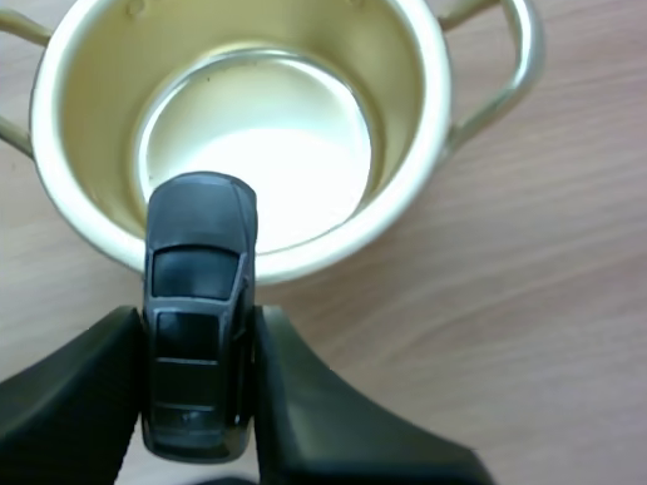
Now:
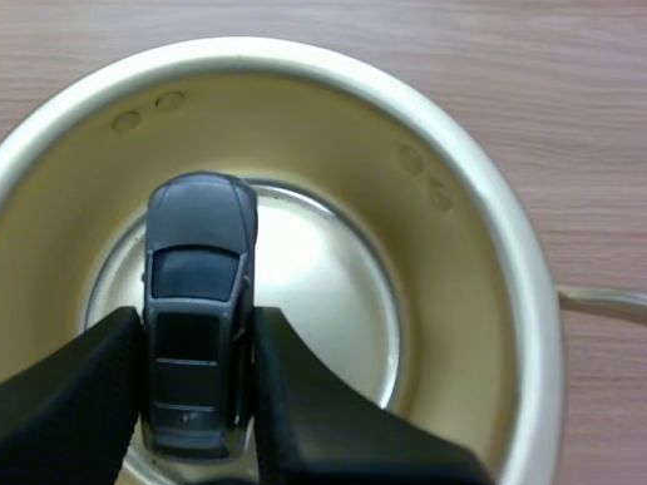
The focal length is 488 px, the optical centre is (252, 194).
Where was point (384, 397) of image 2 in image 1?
[367, 168]
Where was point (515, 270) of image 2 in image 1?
[408, 6]
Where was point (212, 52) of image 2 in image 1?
out of view
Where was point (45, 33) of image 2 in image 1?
[59, 4]
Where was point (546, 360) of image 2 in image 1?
[437, 47]
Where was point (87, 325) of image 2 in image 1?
[141, 179]
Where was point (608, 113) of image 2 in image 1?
out of view
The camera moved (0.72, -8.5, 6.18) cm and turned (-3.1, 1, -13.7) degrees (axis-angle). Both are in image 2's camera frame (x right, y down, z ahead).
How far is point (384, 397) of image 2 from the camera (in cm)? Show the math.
Same point in image 1: (367, 168)
Lens distortion: small
Without the rotation = (367, 168) rotated by (3.1, -1, 13.7) degrees = (364, 169)
Parallax in y = 169 - 397 = -228 px
Pixels from centre = 169 - 194 = -25 px
Depth = (focal length * move down - pixels from centre * move ahead) / parallax = (488 * (-8.5) - (-25) * 6.18) / (-228) = (-4148 - (-154.5)) / (-228) = -3993.5 / (-228) = 17.5 cm
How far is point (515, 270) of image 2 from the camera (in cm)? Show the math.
Same point in image 1: (408, 6)
Lens distortion: small
Without the rotation = (408, 6) rotated by (3.1, -1, 13.7) degrees = (446, 19)
Parallax in y = 19 - 270 = -251 px
Pixels from centre = 19 - 194 = -175 px
Depth = (focal length * move down - pixels from centre * move ahead) / parallax = (488 * (-8.5) - (-175) * 6.18) / (-251) = (-4148 - (-1081.5)) / (-251) = -3066.5 / (-251) = 12.2 cm
